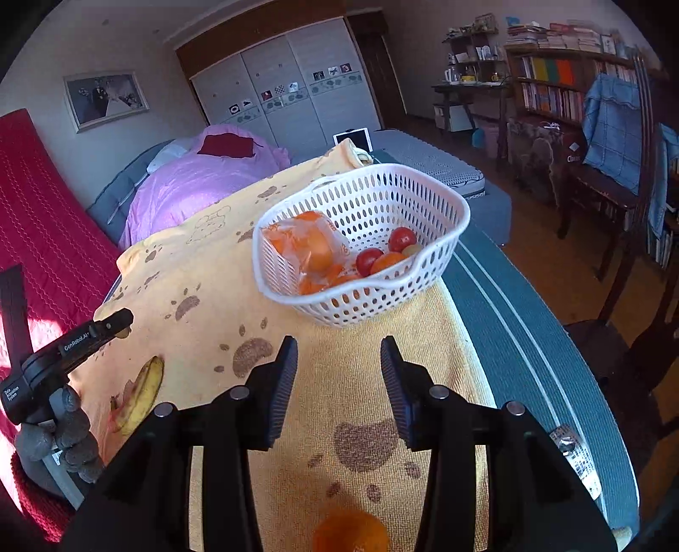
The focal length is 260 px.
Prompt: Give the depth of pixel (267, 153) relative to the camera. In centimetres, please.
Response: Depth: 185.9cm.

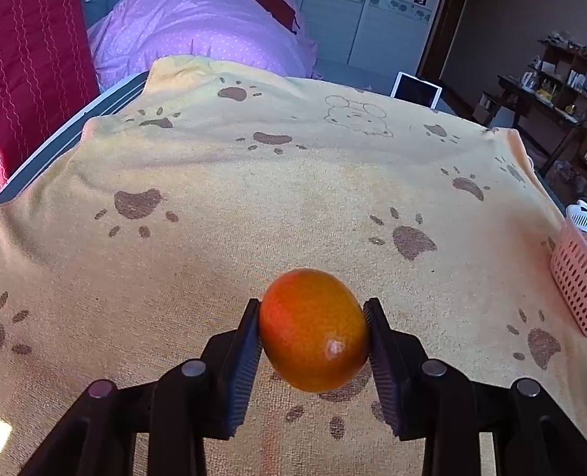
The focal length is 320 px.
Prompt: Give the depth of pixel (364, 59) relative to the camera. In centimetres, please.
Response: Depth: 329.9cm.

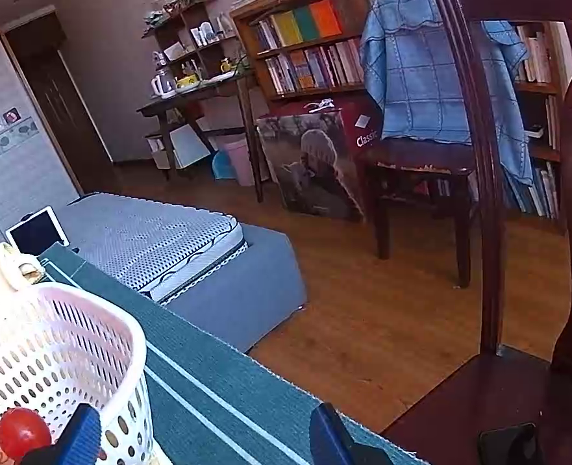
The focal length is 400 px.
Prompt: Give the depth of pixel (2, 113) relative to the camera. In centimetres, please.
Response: Depth: 289.9cm.

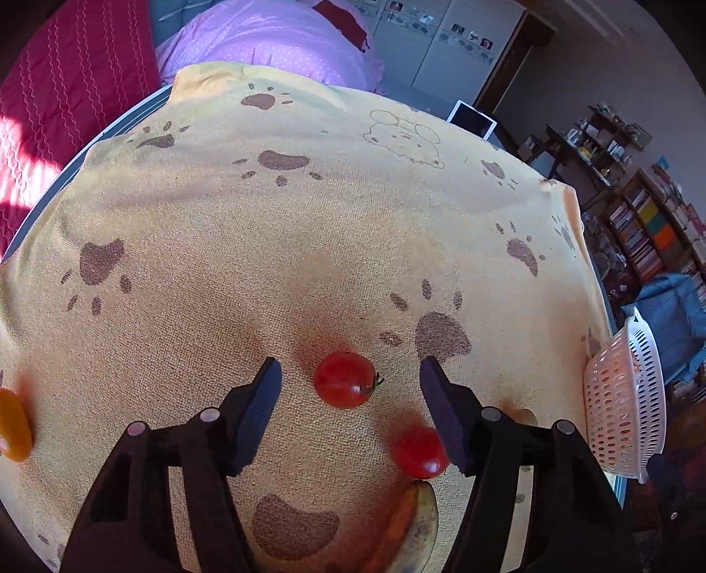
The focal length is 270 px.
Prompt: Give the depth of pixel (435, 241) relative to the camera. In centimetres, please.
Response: Depth: 20.4cm.

